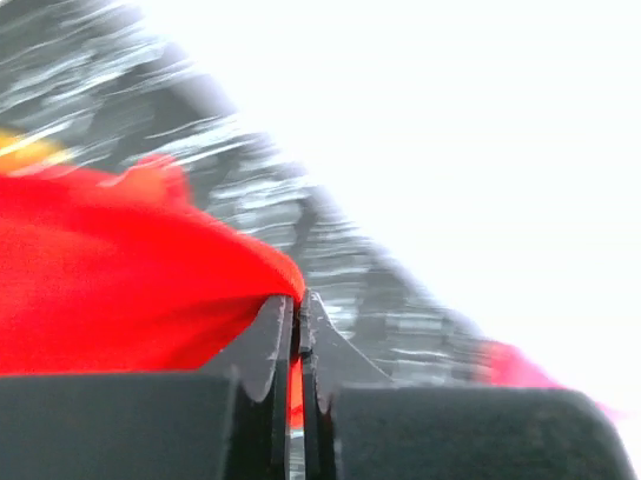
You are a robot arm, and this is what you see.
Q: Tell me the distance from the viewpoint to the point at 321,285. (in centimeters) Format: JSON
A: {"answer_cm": 62.2}
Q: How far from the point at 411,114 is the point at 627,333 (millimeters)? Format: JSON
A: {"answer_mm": 511}
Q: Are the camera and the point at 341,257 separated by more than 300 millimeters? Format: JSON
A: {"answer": true}
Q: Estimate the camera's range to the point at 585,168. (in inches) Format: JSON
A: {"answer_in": 21.3}
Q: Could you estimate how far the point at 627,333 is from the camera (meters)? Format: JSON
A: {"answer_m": 0.736}
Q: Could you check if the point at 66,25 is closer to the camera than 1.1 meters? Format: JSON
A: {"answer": true}
